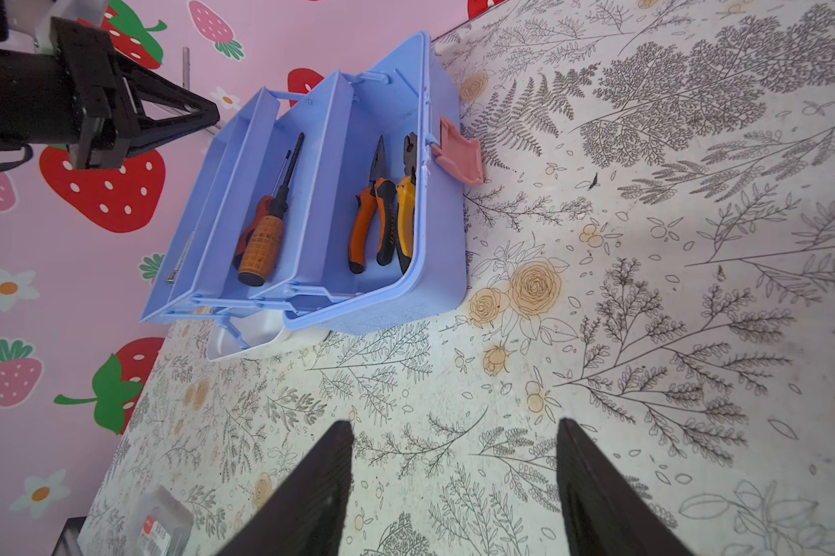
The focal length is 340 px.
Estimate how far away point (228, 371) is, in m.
0.449
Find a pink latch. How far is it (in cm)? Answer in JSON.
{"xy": [460, 152], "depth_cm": 30.3}
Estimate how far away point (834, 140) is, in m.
0.176
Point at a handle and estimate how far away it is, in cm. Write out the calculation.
Location: (367, 202)
Endpoints: (355, 273), (368, 187)
Size in pixels = sqrt((368 - 355)^2 + (273 - 187)^2) = 87 px
True size: about 9.4 cm
Depth = focal length * true size / size in pixels = 340 * 9.4 / 87 = 36.7 cm
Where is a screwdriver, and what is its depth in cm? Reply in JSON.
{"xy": [261, 254], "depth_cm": 30.4}
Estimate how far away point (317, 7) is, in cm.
49.7
